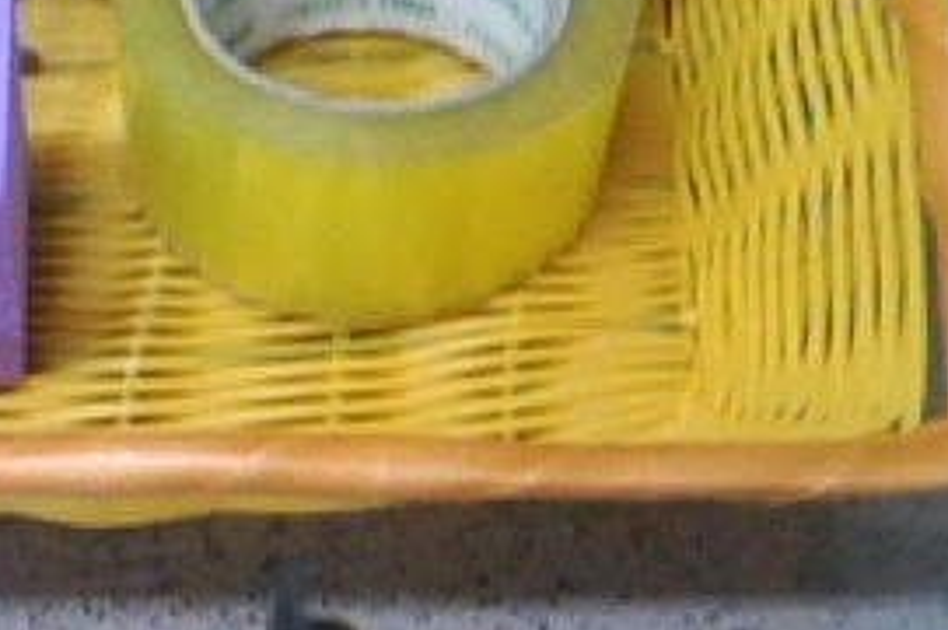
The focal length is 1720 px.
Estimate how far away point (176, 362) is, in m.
0.36
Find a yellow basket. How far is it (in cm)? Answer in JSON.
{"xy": [785, 309], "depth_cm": 33.5}
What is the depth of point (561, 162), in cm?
34.4
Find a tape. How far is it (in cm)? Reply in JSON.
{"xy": [351, 211], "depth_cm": 33.6}
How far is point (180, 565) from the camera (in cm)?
34.1
